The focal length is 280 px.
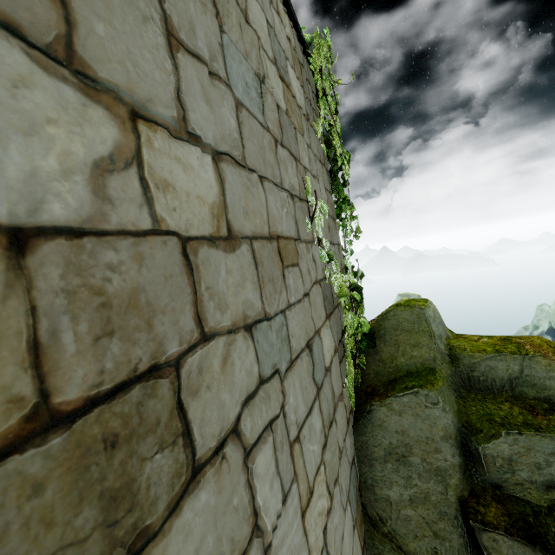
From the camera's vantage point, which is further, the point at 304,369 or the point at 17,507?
the point at 304,369

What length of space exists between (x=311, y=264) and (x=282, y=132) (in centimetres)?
104

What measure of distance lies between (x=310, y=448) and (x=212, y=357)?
111cm

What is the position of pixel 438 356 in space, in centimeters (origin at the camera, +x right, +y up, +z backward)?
(164, -81, -284)

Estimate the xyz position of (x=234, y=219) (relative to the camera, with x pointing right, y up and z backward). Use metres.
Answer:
(-0.19, 0.25, -1.20)

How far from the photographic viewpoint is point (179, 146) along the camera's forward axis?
94cm

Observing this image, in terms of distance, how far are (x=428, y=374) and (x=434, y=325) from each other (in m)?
0.53

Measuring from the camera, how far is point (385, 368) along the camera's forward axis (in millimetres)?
3039

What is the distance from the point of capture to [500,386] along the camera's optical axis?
8.78 ft

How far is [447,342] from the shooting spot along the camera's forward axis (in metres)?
3.02

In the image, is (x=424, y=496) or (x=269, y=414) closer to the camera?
(x=269, y=414)

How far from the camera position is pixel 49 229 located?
53 centimetres

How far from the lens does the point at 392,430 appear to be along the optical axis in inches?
106

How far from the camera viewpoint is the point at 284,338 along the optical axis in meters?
1.53

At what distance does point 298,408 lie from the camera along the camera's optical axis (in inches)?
61.8

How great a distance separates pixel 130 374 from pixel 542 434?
3066mm

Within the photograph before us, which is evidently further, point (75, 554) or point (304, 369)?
point (304, 369)

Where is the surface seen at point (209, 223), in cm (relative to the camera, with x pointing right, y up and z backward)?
(-25, 20, -103)

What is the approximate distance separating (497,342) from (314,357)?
2.33 metres

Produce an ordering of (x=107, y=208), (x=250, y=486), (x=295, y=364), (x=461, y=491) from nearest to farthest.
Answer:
1. (x=107, y=208)
2. (x=250, y=486)
3. (x=295, y=364)
4. (x=461, y=491)

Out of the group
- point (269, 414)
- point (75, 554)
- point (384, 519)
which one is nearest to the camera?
point (75, 554)

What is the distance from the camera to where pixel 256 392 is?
1.17 metres

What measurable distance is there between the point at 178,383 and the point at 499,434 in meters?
2.82
